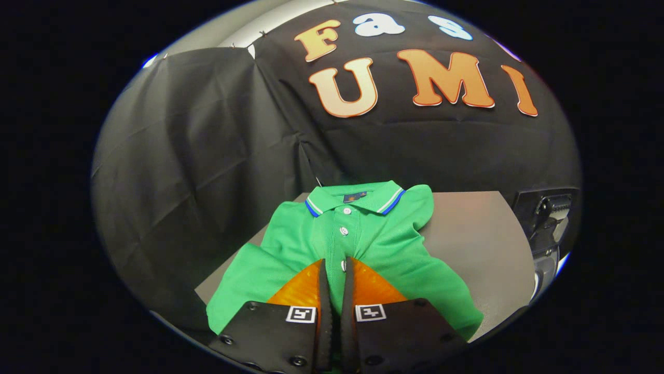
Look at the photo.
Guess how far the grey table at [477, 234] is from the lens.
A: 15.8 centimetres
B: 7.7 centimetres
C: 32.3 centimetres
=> A
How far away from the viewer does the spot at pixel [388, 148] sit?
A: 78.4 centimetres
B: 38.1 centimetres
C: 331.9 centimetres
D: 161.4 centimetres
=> A
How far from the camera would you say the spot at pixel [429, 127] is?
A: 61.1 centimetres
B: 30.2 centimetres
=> A
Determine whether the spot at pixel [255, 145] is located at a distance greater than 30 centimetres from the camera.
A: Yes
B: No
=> A
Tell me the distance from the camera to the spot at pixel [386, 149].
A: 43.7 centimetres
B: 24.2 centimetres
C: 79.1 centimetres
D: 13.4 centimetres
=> C
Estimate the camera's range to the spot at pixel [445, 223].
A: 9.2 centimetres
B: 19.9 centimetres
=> B
